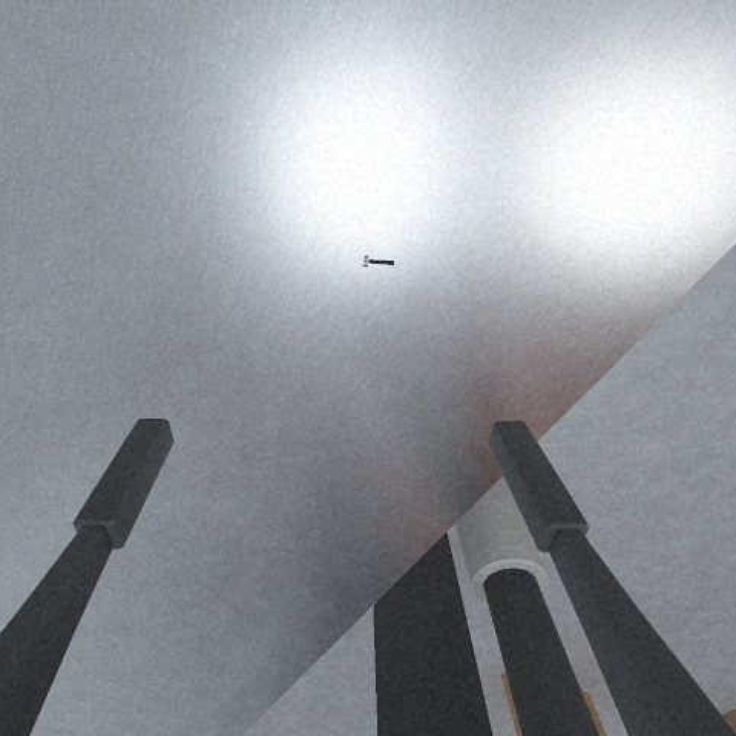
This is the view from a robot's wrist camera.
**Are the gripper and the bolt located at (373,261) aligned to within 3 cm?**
No.

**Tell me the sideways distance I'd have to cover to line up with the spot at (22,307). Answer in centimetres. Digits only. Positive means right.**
-28.4

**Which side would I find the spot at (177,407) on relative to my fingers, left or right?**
left

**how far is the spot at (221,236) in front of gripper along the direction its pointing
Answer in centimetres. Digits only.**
26.9

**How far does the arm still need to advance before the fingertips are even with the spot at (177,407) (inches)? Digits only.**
10.5

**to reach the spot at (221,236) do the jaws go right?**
No.

